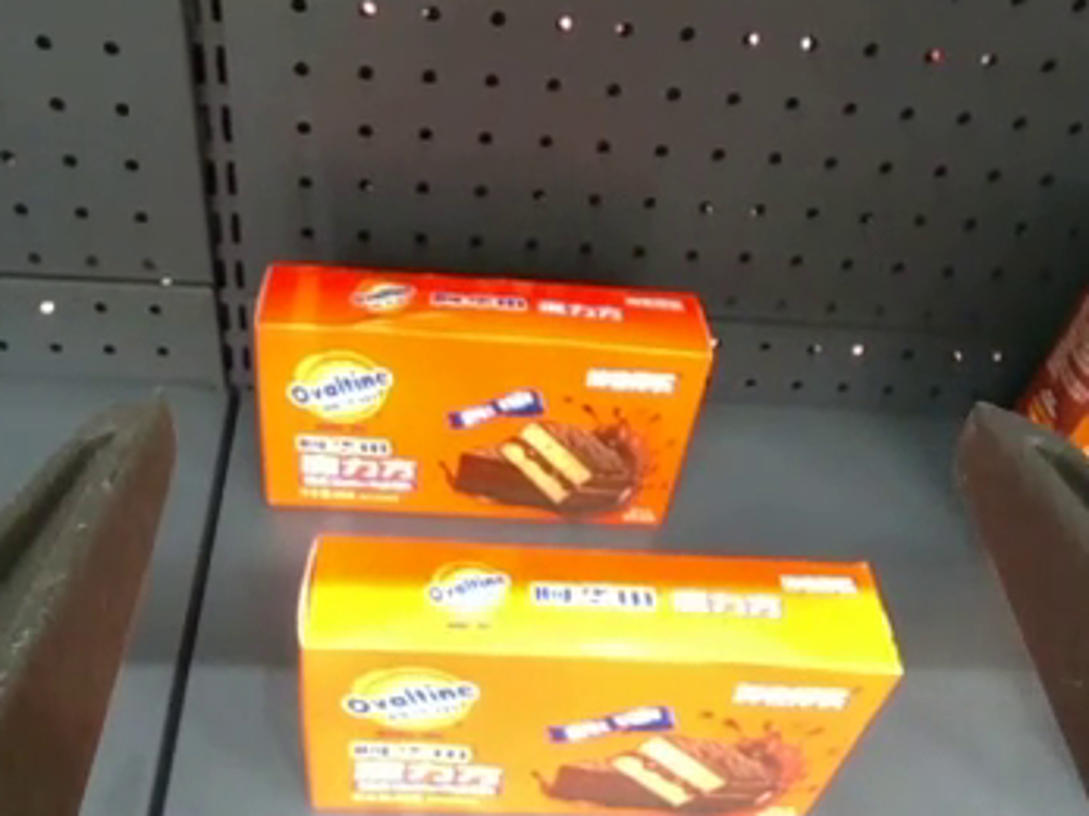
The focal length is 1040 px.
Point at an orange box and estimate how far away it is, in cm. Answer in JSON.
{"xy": [579, 682], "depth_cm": 30.6}
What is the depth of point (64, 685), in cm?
9.1
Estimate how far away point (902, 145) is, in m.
0.435
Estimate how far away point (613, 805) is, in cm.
36.2
